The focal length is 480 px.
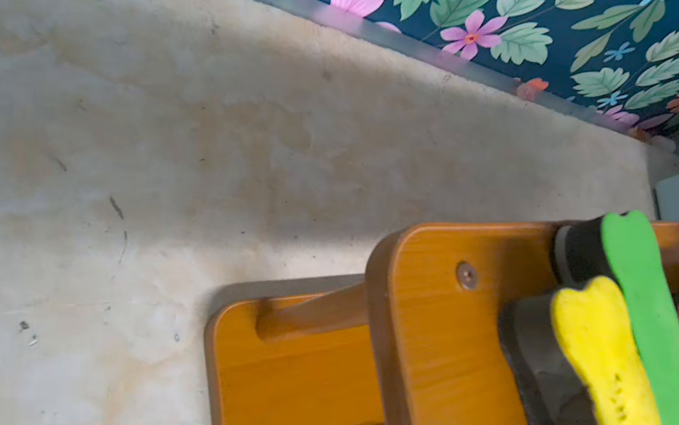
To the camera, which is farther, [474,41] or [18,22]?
[474,41]

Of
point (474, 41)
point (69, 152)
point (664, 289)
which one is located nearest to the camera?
point (664, 289)

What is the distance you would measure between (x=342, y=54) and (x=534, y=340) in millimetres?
263

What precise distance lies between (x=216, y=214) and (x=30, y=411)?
0.115m

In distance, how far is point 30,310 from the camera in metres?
0.200

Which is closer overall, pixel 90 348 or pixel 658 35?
pixel 90 348

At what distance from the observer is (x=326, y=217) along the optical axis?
0.299 m

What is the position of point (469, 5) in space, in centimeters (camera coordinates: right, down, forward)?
(10.9, -16.0, 40.3)

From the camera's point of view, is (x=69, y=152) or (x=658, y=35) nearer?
(x=69, y=152)

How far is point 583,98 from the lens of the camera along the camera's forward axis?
1.867 ft

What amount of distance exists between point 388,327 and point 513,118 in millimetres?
384

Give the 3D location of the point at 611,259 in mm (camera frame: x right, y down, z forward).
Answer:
(87, 15, 149)

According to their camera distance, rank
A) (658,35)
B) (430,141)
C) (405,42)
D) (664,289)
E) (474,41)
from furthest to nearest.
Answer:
(658,35) → (474,41) → (405,42) → (430,141) → (664,289)

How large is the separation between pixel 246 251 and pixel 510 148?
0.930ft

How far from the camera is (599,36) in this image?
1.532 ft

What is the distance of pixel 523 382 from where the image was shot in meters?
0.135

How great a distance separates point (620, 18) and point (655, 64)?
0.386 ft

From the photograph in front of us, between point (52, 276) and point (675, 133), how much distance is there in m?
0.811

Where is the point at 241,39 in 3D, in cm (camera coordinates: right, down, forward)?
(-6.0, -9.8, 30.0)

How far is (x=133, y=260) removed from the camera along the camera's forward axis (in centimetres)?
22.8

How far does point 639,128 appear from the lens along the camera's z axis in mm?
670

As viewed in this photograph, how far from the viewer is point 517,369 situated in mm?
136

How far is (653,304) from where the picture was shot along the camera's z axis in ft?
0.517
